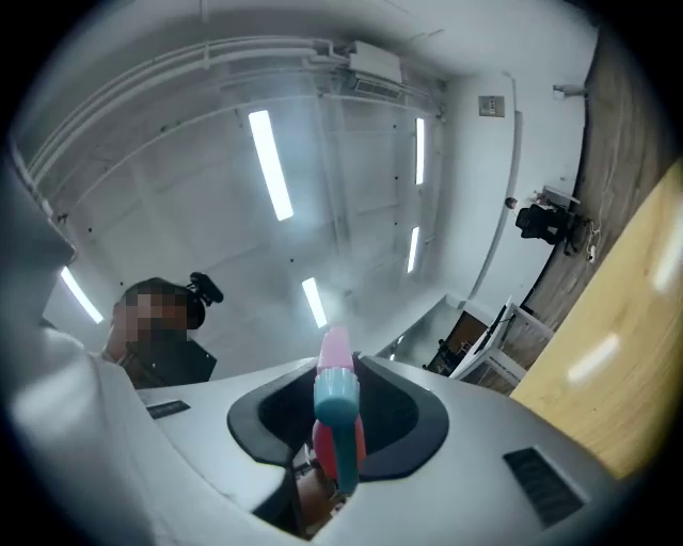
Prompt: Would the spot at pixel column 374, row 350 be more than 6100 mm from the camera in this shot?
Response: no

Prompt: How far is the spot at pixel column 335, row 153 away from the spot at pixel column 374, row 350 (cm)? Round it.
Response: 520 cm

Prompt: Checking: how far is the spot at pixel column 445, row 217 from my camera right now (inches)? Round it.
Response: 179 in

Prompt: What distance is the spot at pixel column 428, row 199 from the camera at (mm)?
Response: 4372 mm

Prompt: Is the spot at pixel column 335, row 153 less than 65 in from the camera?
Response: no

